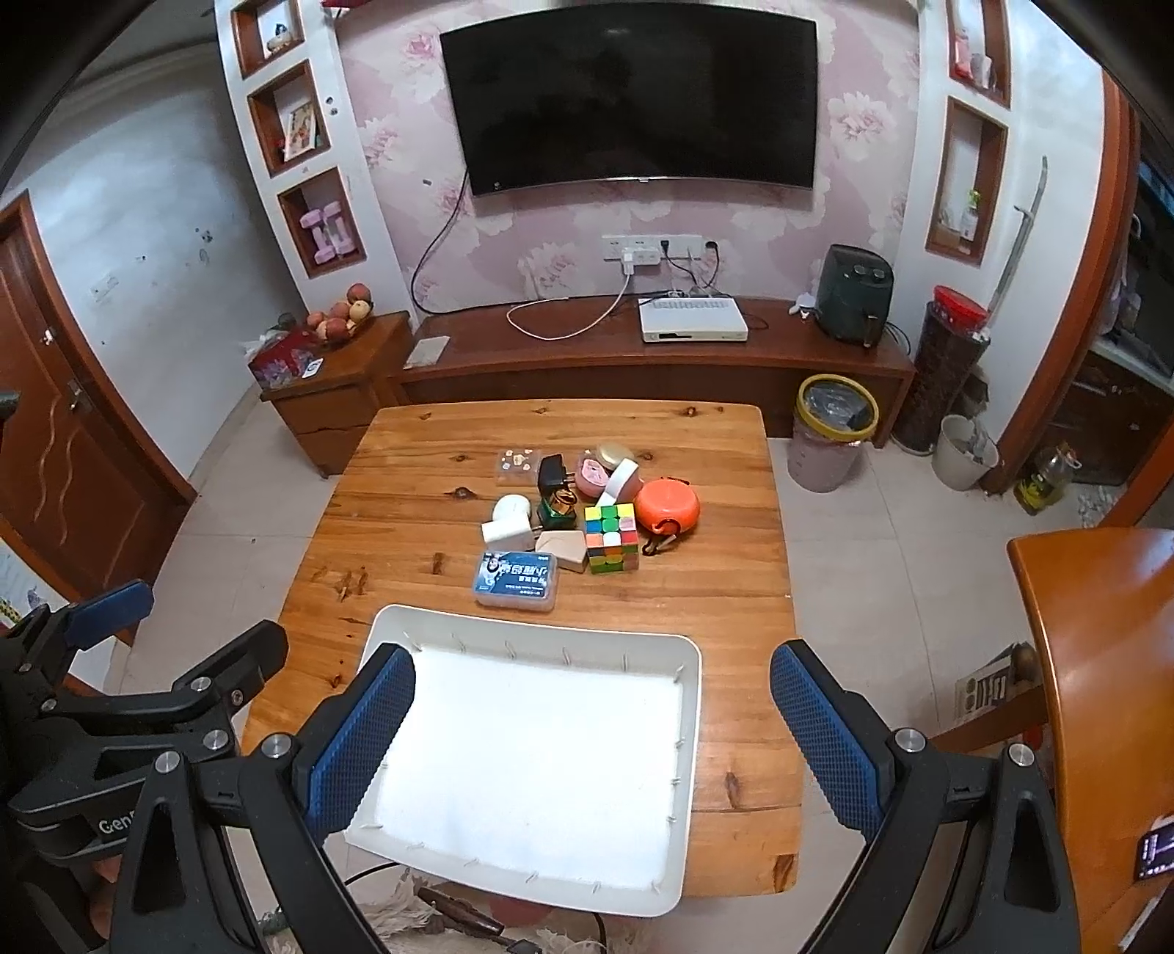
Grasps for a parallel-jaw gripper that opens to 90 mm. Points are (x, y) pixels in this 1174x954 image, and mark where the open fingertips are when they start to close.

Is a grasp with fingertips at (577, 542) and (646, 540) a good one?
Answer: Yes

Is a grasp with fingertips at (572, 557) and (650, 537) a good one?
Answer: Yes

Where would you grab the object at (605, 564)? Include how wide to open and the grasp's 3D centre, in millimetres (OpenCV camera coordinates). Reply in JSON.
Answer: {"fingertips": [[580, 544], [643, 539]], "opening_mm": 72, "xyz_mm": [19, 25, 505]}

